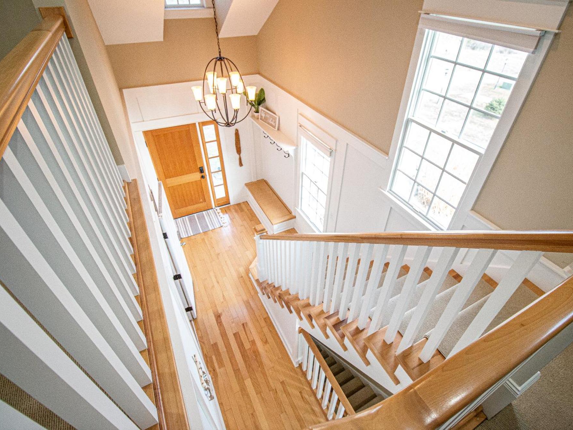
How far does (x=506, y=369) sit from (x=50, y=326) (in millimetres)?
814

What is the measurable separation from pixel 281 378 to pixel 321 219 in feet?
7.62

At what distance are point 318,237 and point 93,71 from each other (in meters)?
1.88

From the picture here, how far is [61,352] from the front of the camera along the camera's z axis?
1.74 feet

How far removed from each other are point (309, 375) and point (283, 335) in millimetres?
614

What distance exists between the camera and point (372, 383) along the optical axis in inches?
137

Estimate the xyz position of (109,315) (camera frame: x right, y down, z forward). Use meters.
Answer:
(-0.45, 0.26, 0.78)

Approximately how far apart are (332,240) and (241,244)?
4012 mm

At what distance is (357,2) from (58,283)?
332 cm

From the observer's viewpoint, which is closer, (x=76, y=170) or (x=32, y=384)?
(x=32, y=384)

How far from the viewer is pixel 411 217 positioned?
2914 mm

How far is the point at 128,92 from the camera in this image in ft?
15.2

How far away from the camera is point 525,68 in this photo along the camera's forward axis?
1.81m

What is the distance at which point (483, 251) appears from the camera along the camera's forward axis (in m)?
0.97

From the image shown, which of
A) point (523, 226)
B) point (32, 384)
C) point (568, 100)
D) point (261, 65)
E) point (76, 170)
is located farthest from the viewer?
point (261, 65)

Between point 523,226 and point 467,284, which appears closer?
point 467,284

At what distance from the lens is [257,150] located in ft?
20.7

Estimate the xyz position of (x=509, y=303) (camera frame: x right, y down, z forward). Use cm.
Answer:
(155, 61, 206)

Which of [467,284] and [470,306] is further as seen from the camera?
[470,306]

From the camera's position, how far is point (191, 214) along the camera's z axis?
6.46m

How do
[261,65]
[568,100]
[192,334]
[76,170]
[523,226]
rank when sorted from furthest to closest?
[261,65]
[192,334]
[523,226]
[568,100]
[76,170]

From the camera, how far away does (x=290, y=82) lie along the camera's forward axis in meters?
4.48

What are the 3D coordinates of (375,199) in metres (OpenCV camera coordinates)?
(1.00, -0.18, 3.36)
